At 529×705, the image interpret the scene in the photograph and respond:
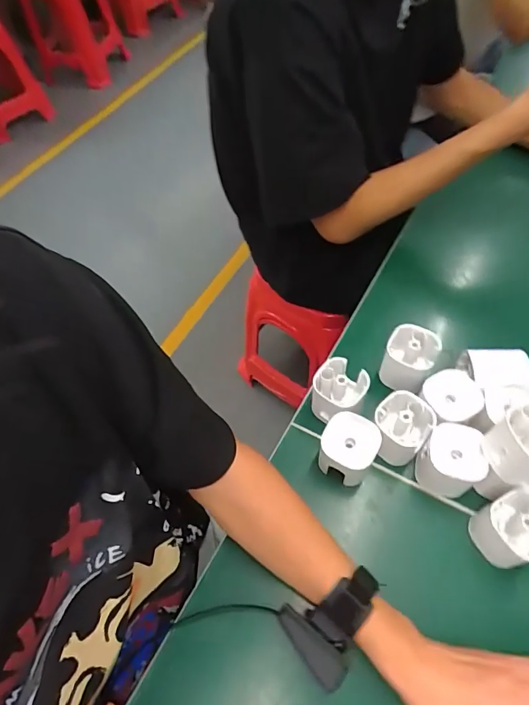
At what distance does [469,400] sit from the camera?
1.480 ft

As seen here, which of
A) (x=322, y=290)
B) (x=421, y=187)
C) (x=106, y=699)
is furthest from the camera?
(x=322, y=290)

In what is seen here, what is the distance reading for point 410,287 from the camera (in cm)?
68.3

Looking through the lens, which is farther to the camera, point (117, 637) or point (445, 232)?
point (445, 232)

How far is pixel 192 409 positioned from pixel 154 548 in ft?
0.419

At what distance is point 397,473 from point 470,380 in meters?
0.128

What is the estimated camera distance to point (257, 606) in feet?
1.306

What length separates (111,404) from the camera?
280mm

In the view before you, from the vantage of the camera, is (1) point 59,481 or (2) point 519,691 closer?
(1) point 59,481

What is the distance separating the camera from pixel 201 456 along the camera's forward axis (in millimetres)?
372

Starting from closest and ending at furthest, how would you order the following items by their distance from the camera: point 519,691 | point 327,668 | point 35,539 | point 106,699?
point 35,539 < point 519,691 < point 327,668 < point 106,699

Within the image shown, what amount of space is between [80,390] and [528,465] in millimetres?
376

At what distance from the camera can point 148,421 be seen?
0.313 metres

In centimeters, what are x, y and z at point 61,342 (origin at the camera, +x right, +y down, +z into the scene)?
(-11.7, -0.6, 24.6)

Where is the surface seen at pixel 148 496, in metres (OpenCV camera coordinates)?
(-0.092, 0.113, 0.333)

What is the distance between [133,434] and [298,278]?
2.015 feet

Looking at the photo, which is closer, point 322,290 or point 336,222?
point 336,222

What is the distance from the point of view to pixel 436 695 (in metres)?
0.316

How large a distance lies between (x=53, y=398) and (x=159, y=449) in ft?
0.335

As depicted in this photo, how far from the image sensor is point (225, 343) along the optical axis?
60.23 inches

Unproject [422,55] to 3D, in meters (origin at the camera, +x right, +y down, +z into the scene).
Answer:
(0.229, -0.431, 0.630)

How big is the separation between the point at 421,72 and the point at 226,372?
3.534 ft

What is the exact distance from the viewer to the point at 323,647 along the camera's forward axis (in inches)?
14.04
